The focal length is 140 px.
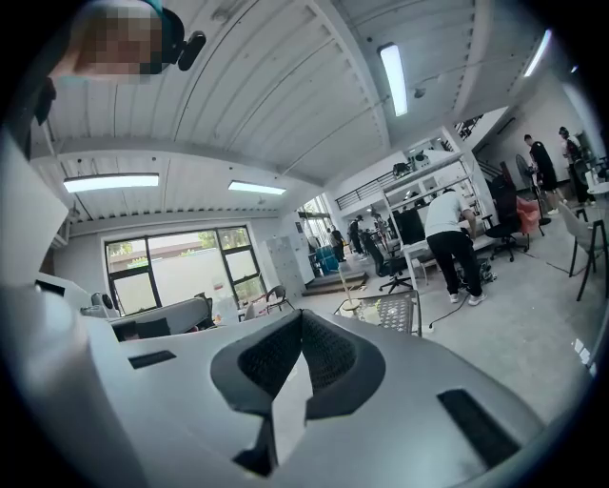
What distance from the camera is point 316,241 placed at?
19.033 feet

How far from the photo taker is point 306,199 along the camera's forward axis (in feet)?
13.634

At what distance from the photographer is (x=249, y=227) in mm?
3993

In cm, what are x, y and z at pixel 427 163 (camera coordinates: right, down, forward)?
(238.8, -152.8, 209.5)

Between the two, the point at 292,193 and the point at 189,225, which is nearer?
the point at 189,225

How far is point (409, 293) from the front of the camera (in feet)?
2.900

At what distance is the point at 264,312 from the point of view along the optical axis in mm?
2980

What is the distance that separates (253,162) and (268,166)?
0.328 metres

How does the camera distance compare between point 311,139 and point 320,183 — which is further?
point 320,183

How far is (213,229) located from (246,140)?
252.8 centimetres

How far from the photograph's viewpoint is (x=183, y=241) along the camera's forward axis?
2741 mm

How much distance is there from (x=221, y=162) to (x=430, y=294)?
3.447 meters

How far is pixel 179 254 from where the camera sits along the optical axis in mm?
2614

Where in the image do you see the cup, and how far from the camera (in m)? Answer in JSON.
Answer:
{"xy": [370, 311], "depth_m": 0.739}

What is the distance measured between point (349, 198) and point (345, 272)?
4.656 metres

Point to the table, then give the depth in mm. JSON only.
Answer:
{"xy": [396, 313], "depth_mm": 770}

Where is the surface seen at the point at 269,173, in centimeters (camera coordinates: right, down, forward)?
(-62.8, -119.8, 236.7)

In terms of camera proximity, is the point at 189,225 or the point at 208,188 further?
the point at 189,225

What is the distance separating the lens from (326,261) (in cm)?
484.8
